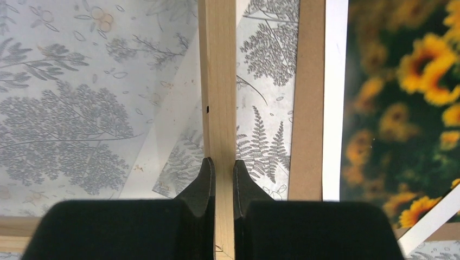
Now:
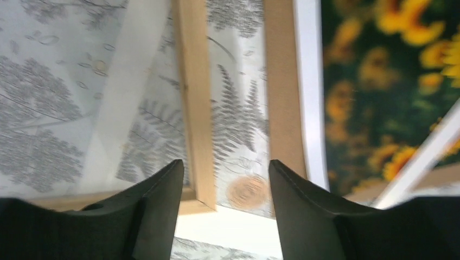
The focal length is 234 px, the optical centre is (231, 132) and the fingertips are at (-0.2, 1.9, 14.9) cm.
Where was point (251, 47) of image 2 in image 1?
[282, 93]
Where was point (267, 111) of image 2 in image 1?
[290, 149]
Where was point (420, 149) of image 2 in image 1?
[442, 201]
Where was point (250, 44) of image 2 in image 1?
[282, 91]
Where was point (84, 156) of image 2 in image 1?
[129, 169]
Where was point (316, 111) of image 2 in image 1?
[337, 154]
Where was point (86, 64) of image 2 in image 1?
[145, 96]
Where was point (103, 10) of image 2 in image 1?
[165, 56]
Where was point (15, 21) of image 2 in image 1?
[99, 60]
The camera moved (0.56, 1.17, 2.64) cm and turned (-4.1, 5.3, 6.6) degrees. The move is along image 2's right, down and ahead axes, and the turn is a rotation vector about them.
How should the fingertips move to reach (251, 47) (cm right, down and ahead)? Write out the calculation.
Same point in image 1: (282, 93)
Lens distortion: small
Corrected for the turn = (282, 93) rotated by (4.1, -5.3, -6.6) degrees = (255, 72)
Parallax in y = 72 - 47 = 25 px
Pixels from centre = 72 - 132 = -60 px
Depth = (focal length * move down - pixels from centre * move ahead) / parallax = (234 * 1.17 - (-60) * 2.64) / 25 = (273.78 - (-158.4)) / 25 = 432.18 / 25 = 17.3 cm
Right of the camera = (x - centre x) * depth / focal length = (251 - 231) * 17.3 / 234 = 1.5 cm
Down from the camera = (y - centre y) * depth / focal length = (47 - 132) * 17.3 / 234 = -6.3 cm
From the fingertips = (right, down, depth) - fingertips = (1.5, -6.3, 17.3) - (-0.2, 1.9, 14.9) = (1.7, -8.2, 2.4) cm
Would closing now pinch that exact spot? no
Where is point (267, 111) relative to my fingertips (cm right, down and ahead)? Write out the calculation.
Same point in image 1: (290, 149)
Lens distortion: small
Corrected for the turn = (290, 149) rotated by (4.1, -5.3, -6.6) degrees = (268, 127)
Parallax in y = 127 - 111 = 16 px
Pixels from centre = 127 - 132 = -5 px
Depth = (focal length * move down - pixels from centre * move ahead) / parallax = (234 * 1.17 - (-5) * 2.64) / 16 = (273.78 - (-13.2)) / 16 = 286.98 / 16 = 17.9 cm
Right of the camera = (x - centre x) * depth / focal length = (267 - 231) * 17.9 / 234 = 2.8 cm
Down from the camera = (y - centre y) * depth / focal length = (111 - 132) * 17.9 / 234 = -1.6 cm
From the fingertips = (right, down, depth) - fingertips = (2.8, -1.6, 17.9) - (-0.2, 1.9, 14.9) = (3.0, -3.5, 3.0) cm
Would closing now pinch that exact spot? no
